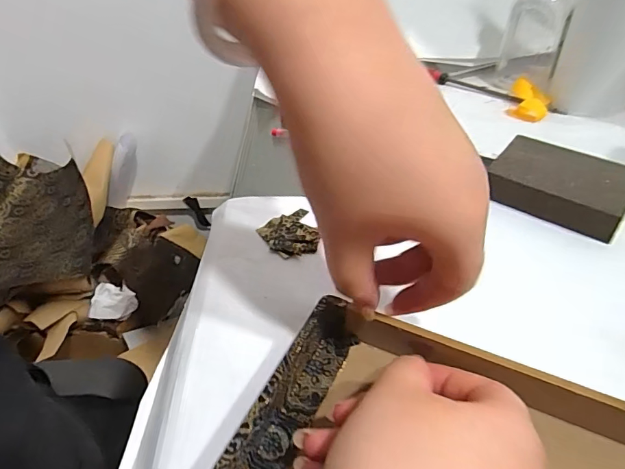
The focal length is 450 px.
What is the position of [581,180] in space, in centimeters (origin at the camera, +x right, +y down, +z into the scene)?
(20.3, -4.1, 34.8)

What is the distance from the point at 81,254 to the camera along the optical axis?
74.8 cm

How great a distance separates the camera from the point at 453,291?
21.7 cm

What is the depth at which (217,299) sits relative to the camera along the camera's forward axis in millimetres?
296

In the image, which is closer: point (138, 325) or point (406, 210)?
point (406, 210)

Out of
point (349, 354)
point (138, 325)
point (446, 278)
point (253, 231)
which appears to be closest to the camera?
point (446, 278)

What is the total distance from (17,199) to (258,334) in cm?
77.3

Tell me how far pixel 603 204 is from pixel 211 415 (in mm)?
299

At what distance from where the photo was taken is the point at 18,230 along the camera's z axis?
789 millimetres

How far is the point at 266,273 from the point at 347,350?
8.6cm

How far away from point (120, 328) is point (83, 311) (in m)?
0.067

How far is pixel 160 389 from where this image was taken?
0.869 feet

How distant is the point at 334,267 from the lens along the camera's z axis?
8.15 inches

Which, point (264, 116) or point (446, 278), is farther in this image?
point (264, 116)

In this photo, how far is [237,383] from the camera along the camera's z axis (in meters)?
0.253

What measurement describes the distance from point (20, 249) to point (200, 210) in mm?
337

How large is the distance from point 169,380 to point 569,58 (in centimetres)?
51.6

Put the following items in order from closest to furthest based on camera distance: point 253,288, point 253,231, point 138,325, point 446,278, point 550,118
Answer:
point 446,278 → point 253,288 → point 253,231 → point 550,118 → point 138,325

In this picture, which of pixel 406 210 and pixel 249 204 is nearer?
pixel 406 210

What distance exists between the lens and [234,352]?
0.269m

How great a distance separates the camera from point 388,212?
0.180m

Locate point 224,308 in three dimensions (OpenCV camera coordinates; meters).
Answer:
(-0.058, 0.049, 0.290)

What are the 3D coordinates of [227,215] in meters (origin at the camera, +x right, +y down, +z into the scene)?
(-0.070, -0.015, 0.363)
